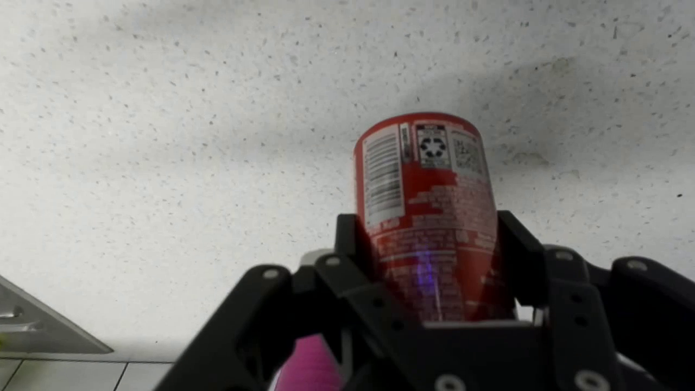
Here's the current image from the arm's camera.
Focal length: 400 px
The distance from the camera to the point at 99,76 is 228mm.
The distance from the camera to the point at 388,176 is 147mm.
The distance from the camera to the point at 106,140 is 265mm.
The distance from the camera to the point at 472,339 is 91mm.
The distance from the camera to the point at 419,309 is 122mm.
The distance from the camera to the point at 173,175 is 284mm.
